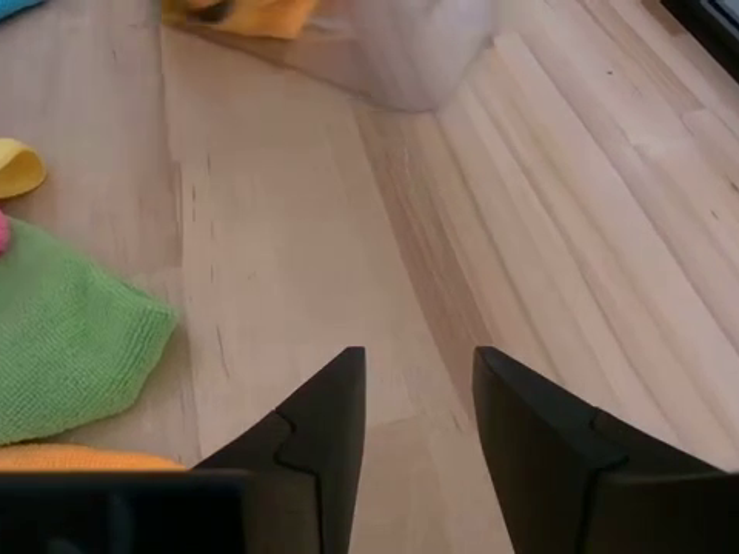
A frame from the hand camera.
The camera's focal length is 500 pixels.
1. Tell me if the small green towel at x=23, y=347 is nearer to the camera than 9 cm. Yes or no?
No
2. Depth-wise, the spot at x=672, y=122 or the spot at x=377, y=307: which comes first?
The spot at x=377, y=307 sits closer.
3. Would you say the spot at x=735, y=163 lies more than 50 cm from where the camera is? Yes or no?
No
4. Range to the spot at x=456, y=407? Round it.
Its depth is about 22 cm.
5. How far is the spot at x=390, y=451 from the small green towel at x=23, y=347? Round it.
I get 15 cm.
6. Quick one: the spot at x=222, y=153 or the spot at x=390, y=451, which is farther out from the camera?
The spot at x=222, y=153 is further.
7. distance from camera to the spot at x=570, y=60? Round it.
Maybe 35 cm.
